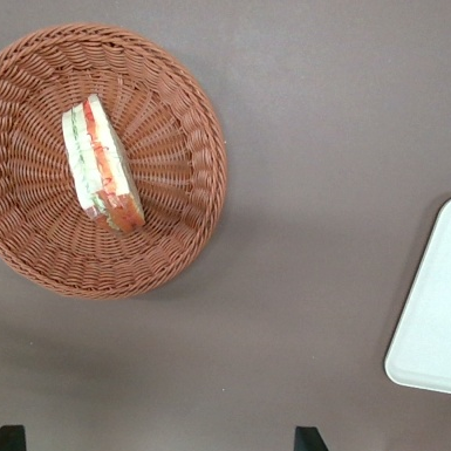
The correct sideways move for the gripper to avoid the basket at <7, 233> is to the right.
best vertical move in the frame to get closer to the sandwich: up
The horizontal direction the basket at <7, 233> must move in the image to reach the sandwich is right.
